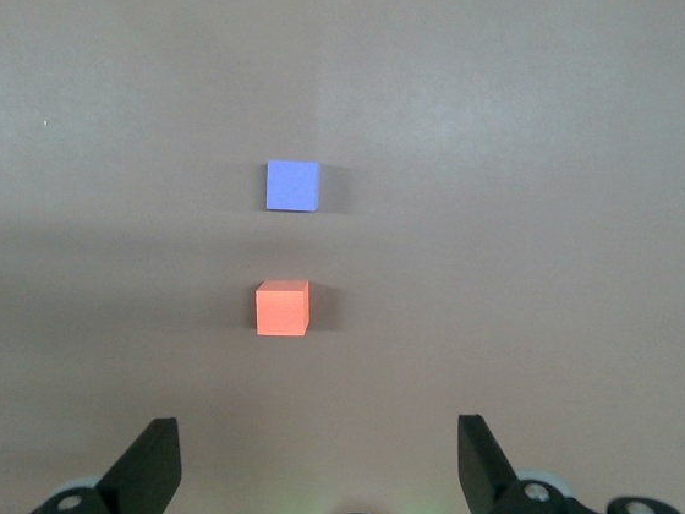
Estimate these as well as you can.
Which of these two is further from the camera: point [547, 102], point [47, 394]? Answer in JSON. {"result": "point [47, 394]"}
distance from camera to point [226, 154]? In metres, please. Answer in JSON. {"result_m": 0.644}
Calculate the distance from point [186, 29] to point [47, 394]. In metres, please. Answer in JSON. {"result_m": 0.575}
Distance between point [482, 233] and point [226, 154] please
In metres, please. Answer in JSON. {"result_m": 0.365}
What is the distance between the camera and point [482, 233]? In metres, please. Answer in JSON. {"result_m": 0.645}
